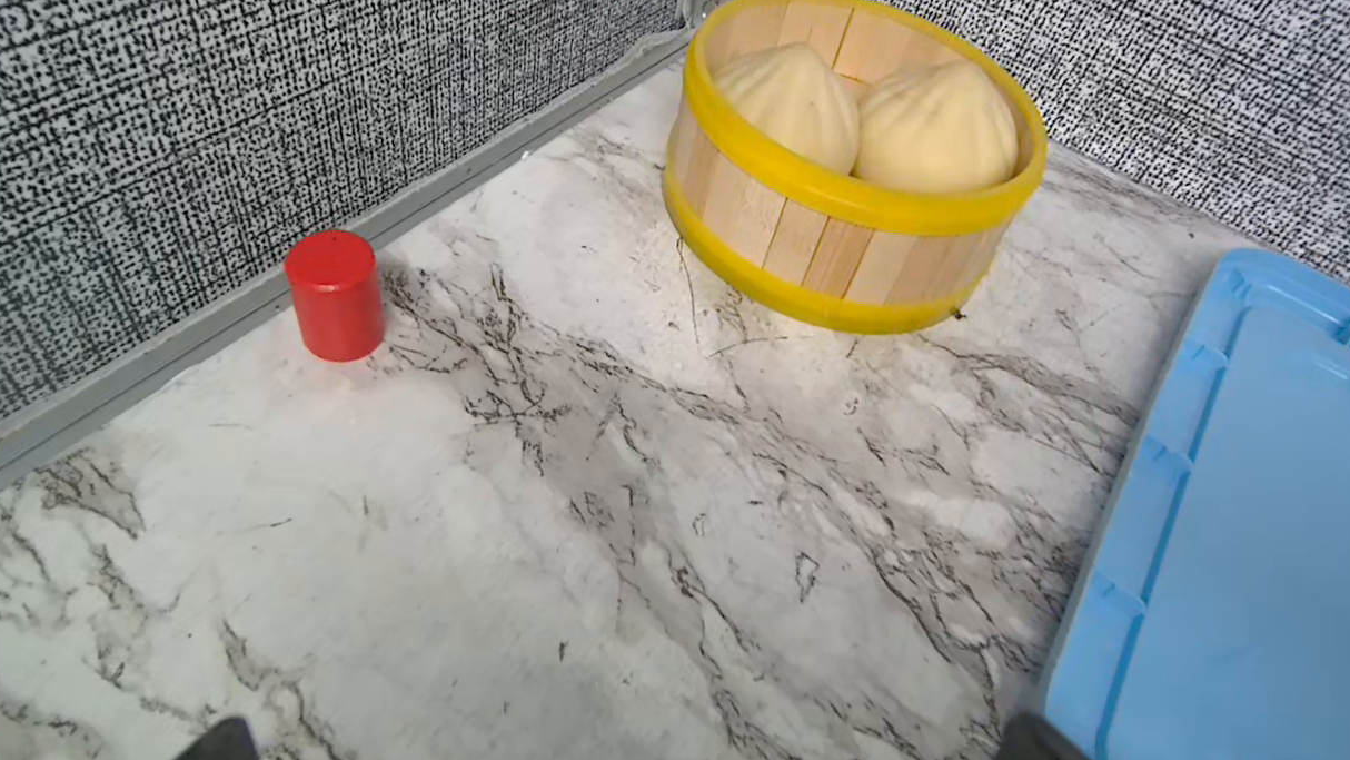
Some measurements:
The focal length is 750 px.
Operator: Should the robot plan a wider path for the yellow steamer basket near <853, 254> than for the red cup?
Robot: Yes.
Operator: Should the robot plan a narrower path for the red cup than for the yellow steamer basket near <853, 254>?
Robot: Yes.
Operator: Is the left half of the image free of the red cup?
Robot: No.
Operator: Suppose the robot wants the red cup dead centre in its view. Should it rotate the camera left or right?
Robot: Left.
